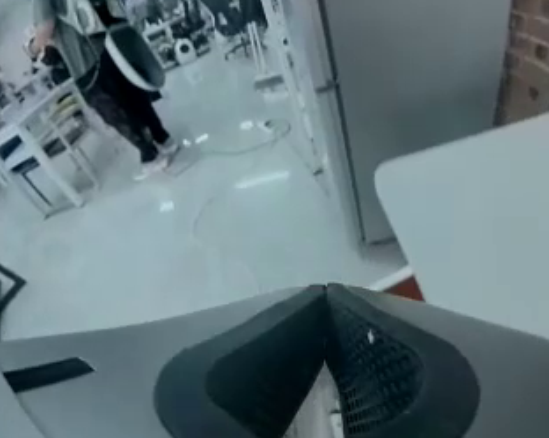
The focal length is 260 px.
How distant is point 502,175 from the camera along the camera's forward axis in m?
0.18

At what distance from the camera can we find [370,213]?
0.82 m

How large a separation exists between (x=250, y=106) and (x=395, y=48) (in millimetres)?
1756

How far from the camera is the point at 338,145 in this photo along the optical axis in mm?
619

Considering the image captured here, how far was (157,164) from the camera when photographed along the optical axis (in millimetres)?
1918

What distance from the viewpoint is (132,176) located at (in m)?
1.95

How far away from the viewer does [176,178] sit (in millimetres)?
1748

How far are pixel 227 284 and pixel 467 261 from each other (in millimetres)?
1109

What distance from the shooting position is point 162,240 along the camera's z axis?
57.42 inches

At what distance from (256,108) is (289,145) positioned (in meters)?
0.64

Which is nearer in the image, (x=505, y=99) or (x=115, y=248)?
(x=505, y=99)

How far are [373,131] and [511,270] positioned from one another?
526 millimetres

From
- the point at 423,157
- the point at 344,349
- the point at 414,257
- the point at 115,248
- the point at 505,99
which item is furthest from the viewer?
the point at 115,248

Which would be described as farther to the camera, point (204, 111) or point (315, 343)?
point (204, 111)

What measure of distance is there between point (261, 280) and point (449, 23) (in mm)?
1091

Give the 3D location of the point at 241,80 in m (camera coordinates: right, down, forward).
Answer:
(-0.373, -1.384, 2.475)

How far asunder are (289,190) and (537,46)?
46.26 inches

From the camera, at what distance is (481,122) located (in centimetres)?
58.9

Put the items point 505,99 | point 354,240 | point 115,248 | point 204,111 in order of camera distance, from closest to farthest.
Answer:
point 505,99 → point 354,240 → point 115,248 → point 204,111

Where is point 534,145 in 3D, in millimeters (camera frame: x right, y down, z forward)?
(253, -60, 179)

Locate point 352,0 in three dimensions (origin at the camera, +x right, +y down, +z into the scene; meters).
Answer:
(0.131, -0.395, 0.366)

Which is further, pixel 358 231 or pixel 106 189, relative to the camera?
pixel 106 189

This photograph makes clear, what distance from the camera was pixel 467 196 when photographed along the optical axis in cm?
18.4
